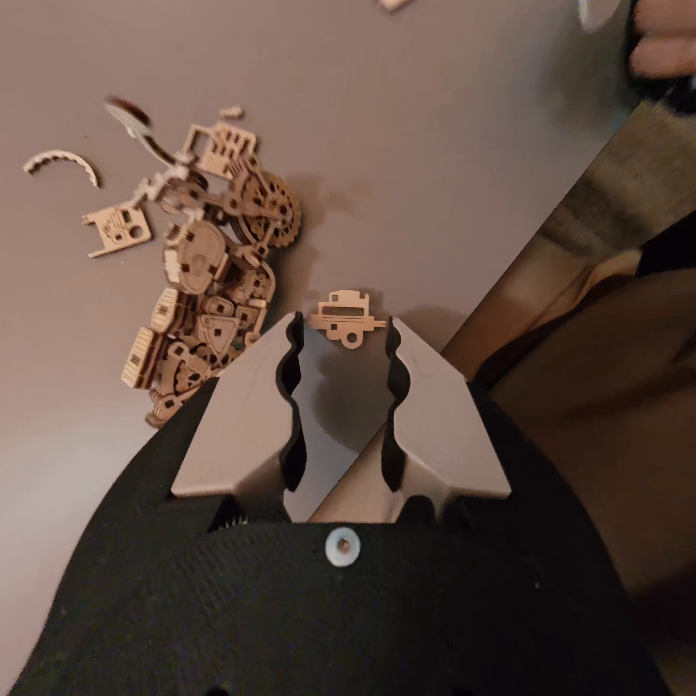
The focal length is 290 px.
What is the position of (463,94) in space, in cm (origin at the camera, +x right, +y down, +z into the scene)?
(6.9, -15.1, 17.4)

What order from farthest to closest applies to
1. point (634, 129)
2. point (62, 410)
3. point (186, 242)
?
1. point (634, 129)
2. point (62, 410)
3. point (186, 242)

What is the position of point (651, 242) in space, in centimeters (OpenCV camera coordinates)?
(28.7, -10.0, 27.6)

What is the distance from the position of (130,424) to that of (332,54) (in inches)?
9.22

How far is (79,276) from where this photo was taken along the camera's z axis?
15.2cm

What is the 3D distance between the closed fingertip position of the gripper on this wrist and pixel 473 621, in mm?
124

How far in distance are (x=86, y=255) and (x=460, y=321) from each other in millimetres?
206

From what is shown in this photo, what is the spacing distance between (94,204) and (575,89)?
288 mm

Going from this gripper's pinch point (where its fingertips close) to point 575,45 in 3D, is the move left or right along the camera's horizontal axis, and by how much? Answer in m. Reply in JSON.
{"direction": "right", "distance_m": 0.141}

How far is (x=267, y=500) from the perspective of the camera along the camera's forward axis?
0.222ft

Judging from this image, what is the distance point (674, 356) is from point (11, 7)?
395 mm

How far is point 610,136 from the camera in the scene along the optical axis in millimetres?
180

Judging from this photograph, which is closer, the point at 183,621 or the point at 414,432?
the point at 183,621

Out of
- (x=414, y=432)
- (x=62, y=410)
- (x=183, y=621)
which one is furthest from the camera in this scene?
(x=62, y=410)

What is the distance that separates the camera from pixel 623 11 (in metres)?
0.18

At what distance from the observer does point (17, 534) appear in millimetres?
142

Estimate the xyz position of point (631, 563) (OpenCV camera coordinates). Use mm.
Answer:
(118, 90, 122)

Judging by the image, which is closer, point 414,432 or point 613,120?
point 414,432

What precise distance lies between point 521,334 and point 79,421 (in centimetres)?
26.6

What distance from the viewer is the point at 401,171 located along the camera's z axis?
0.556ft

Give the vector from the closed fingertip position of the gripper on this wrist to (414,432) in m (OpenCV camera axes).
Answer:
(0.017, 0.036, -0.077)

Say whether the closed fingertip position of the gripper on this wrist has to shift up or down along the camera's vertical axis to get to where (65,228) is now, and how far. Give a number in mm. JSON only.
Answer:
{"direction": "up", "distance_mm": 48}

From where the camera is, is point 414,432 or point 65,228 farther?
point 65,228

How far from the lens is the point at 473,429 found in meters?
0.08

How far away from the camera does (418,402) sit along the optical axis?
0.279ft

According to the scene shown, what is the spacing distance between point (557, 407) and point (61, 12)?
0.35 m

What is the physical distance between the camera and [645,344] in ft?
0.53
